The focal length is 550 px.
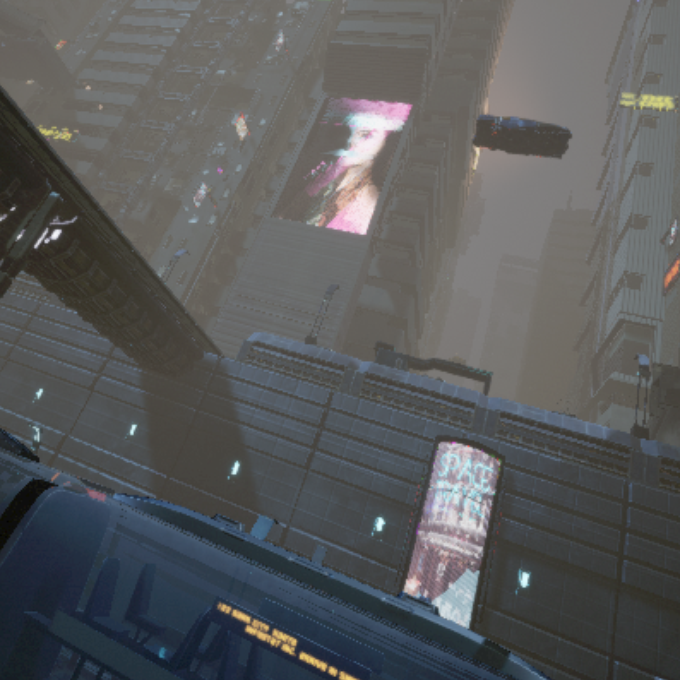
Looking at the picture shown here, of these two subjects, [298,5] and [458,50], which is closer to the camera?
[458,50]

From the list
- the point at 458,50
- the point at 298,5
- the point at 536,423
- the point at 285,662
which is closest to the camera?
the point at 285,662

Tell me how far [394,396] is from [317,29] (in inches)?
1853

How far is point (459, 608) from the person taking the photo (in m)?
22.2

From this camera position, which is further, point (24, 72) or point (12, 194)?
point (24, 72)

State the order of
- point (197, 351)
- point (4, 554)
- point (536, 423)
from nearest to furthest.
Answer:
point (4, 554), point (536, 423), point (197, 351)

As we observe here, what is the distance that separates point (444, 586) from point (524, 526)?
3824 mm

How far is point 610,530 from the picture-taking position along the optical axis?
22620 mm

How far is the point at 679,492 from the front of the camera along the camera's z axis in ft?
76.6

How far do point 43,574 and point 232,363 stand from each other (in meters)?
19.1

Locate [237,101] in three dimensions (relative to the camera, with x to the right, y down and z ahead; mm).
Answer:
(-10961, -25372, 54602)

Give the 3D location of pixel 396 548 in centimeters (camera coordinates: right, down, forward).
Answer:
(208, 804, 2342)

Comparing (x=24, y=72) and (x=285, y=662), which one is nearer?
(x=285, y=662)

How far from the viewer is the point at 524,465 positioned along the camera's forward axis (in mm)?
23813

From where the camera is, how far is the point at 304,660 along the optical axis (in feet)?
21.6

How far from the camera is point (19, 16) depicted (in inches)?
1826

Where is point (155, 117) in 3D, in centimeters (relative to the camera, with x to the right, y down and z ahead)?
(-1947, -2339, 5333)

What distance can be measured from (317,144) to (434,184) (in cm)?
2008

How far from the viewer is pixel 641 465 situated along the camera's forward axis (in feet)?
77.9

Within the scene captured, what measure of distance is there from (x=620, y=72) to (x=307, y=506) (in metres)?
76.6

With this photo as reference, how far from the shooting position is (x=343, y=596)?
757cm

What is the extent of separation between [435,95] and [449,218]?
1847 centimetres

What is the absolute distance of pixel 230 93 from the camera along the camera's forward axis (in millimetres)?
54511
